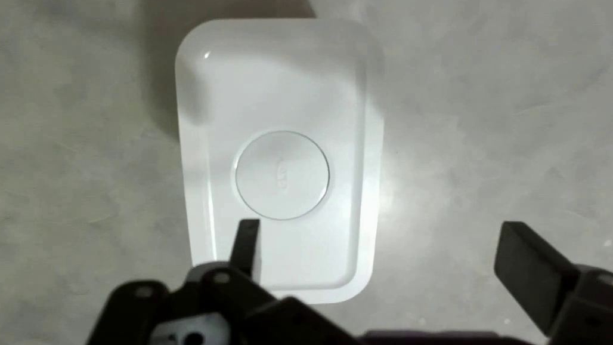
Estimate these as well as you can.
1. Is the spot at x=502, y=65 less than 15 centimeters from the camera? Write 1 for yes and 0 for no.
0
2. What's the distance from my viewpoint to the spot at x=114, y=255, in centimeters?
Around 41.1 centimeters
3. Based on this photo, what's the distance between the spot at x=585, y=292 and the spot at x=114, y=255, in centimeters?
Around 39.6 centimeters
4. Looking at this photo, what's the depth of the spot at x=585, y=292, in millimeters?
Around 108 millimeters
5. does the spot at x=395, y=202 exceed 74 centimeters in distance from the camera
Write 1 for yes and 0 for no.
0
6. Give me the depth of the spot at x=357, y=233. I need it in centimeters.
Around 25.4 centimeters
